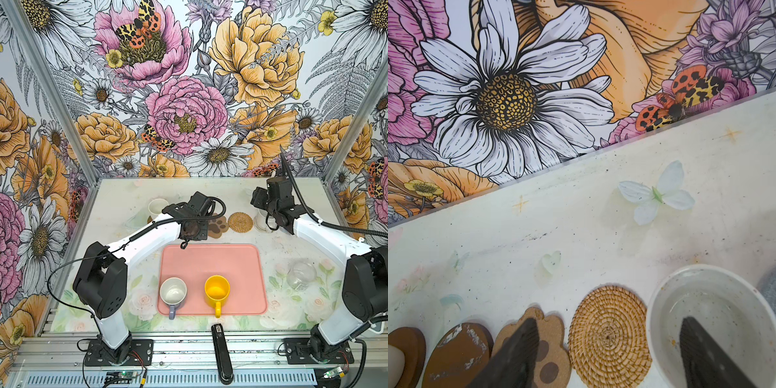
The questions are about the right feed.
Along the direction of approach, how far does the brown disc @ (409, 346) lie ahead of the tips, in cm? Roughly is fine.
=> 15
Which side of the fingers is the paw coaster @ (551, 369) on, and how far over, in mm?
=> left: 67
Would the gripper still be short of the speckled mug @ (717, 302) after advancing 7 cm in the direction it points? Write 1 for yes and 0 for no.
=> 1
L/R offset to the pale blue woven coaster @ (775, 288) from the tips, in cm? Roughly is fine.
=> right: 18
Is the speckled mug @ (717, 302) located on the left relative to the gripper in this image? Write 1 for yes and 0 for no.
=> 0
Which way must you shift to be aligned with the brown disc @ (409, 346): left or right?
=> left
